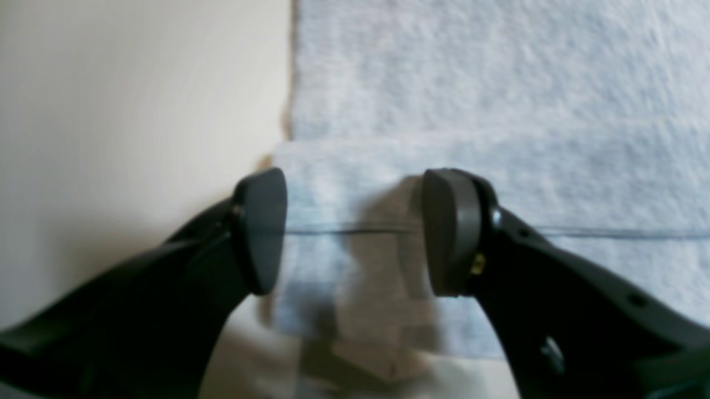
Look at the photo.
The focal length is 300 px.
### At what distance from the camera does the surface at (399, 330) appear?
129 millimetres

### Pick the farther one: the surface at (479, 141) or the surface at (456, 223).
the surface at (479, 141)

### Tell me how far it is between the surface at (399, 330) and the surface at (456, 223).
72 millimetres

### Of the two, the surface at (265, 275) and the surface at (534, 86), which one is farther back?
the surface at (534, 86)

### Please report the distance between the lens and the surface at (410, 47).
139 millimetres

### what is distance of the surface at (106, 235) to the camera
185 millimetres

### Find the real distance, not the image one, between the surface at (410, 47) and the surface at (479, 141).
54 millimetres

